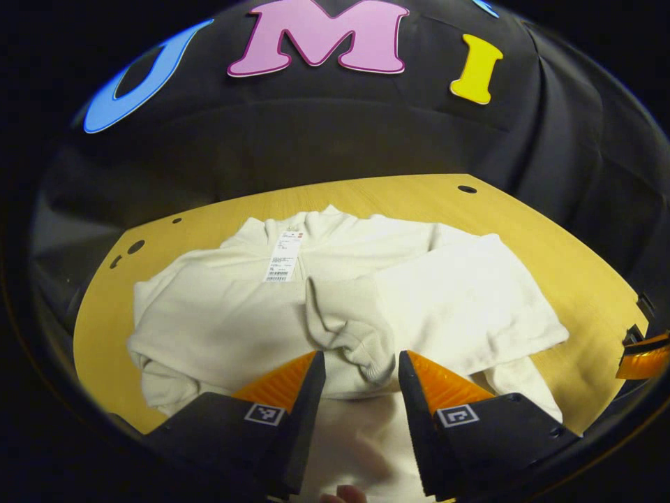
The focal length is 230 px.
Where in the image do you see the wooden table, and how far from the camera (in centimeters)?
[546, 244], 27.7 centimeters

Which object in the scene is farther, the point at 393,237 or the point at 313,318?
the point at 393,237

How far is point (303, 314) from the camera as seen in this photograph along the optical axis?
201mm

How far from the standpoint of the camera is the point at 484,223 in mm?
346

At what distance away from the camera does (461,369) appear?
12.7 centimetres

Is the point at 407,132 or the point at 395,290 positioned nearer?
the point at 395,290

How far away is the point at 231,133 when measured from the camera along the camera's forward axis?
358 millimetres

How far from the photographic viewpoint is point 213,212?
45.9 cm

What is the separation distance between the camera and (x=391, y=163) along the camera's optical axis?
1.687 ft

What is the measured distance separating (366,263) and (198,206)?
47.3 centimetres

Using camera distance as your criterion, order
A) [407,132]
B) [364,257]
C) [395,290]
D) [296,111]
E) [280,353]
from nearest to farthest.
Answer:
[280,353] → [395,290] → [364,257] → [296,111] → [407,132]

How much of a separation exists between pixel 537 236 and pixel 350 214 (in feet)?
1.231

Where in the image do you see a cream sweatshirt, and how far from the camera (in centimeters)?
(232, 328), 19.0 centimeters

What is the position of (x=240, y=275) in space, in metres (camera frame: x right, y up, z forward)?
(-0.122, -0.034, 0.267)

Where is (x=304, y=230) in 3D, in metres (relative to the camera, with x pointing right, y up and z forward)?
(-0.047, 0.036, 0.340)

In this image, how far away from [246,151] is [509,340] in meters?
0.541

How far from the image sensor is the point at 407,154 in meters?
0.498

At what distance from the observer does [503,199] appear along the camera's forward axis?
1.454 feet

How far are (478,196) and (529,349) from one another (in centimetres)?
46.2

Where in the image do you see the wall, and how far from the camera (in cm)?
(456,140), 48.2 cm
